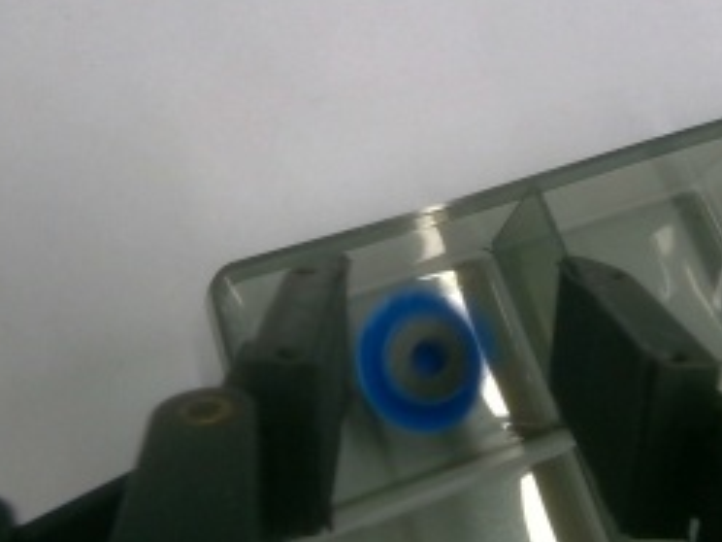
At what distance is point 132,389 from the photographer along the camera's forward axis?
5.95 inches

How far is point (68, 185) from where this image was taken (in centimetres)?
16.5

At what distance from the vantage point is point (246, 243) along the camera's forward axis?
16.2cm

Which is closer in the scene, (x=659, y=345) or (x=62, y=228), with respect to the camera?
(x=659, y=345)

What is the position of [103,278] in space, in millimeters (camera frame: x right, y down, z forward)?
(-63, 2, 158)

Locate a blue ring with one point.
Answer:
[420,356]

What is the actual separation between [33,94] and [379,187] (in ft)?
0.313

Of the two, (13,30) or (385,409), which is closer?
(385,409)

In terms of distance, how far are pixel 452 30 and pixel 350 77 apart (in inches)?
1.33

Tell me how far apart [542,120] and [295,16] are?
7.7 centimetres

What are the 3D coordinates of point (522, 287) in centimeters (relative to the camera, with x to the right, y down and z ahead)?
(3.9, 0.4, 15.2)

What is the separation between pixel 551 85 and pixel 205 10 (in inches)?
3.98

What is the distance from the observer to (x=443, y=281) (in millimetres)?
159

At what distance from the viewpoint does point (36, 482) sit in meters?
0.145

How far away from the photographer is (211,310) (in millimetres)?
154

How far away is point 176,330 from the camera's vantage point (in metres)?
0.155

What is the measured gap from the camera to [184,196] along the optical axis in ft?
0.541

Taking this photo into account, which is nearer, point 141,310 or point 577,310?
point 577,310
